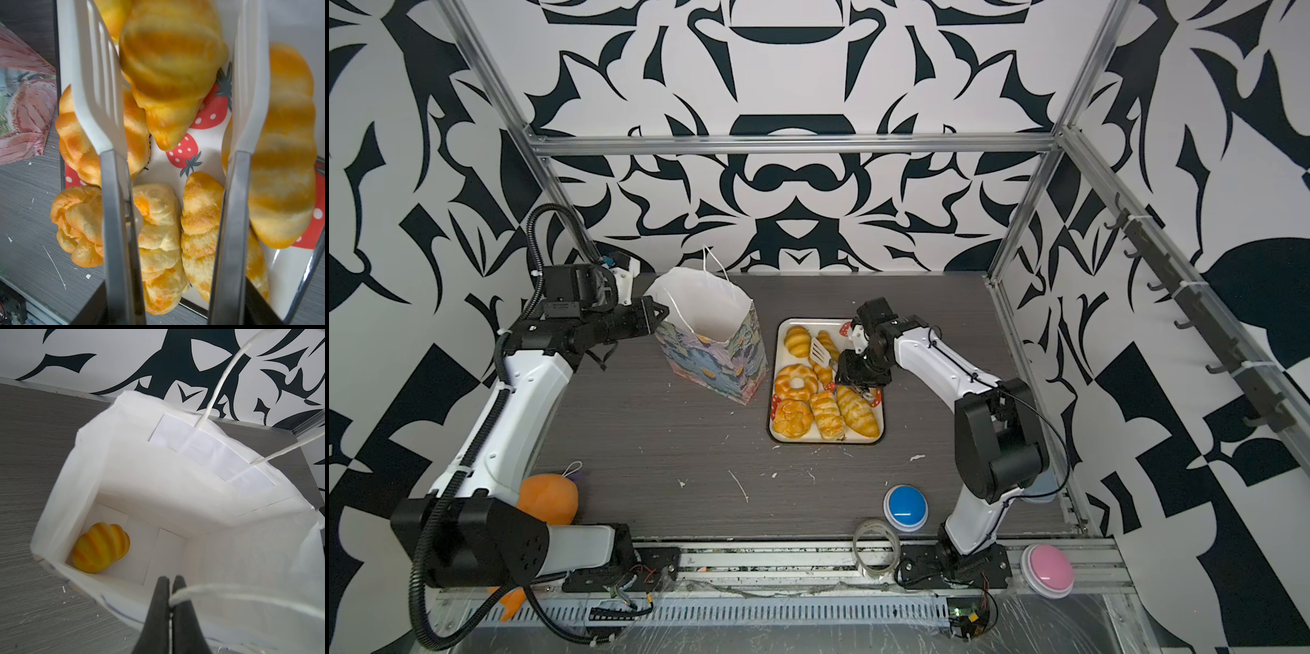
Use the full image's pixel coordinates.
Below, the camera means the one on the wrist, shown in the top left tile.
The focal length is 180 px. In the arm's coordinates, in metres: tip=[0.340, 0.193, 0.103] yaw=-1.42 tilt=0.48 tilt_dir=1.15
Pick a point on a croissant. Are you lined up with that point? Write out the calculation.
Croissant: at (171, 65)
Where the gripper would land: (201, 221)
Offset right in the picture ~ -0.018 m
Offset up in the picture ~ 0.101 m
Picture right, in the arm's axes = (cos(yaw), sin(yaw)) = (cos(-1.42), sin(-1.42)) = (0.150, -0.989)
Picture up, in the arm's axes = (-sin(yaw), cos(yaw)) = (0.989, 0.150)
Move = offset right * picture right + offset up * picture up = -0.018 * (0.150, -0.989) + 0.101 * (0.989, 0.150) = (0.097, 0.033) m
Goal = tip + move = (0.340, 0.193) + (0.097, 0.033) = (0.437, 0.226) m
Distance to move = sqrt(0.097**2 + 0.033**2) = 0.102 m
Lined up (within 0.02 m)? 0.102 >= 0.02, so no
